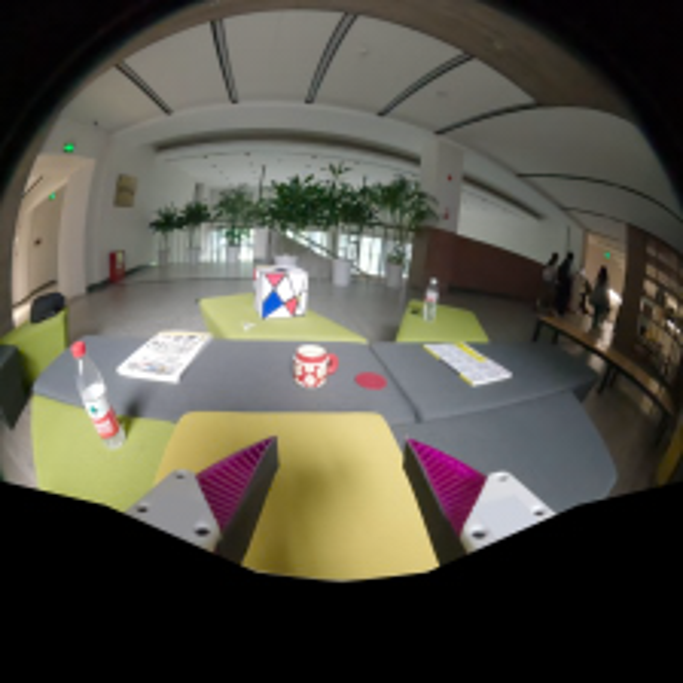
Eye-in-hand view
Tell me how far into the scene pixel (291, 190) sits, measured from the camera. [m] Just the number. 3.30
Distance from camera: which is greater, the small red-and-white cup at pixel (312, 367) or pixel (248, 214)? pixel (248, 214)
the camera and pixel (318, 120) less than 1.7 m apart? no
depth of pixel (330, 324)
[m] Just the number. 1.17
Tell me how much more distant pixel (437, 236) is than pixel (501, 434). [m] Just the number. 3.72
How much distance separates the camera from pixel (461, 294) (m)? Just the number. 4.89
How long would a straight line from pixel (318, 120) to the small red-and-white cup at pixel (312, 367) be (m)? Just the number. 4.84
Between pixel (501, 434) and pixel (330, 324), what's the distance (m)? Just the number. 0.82
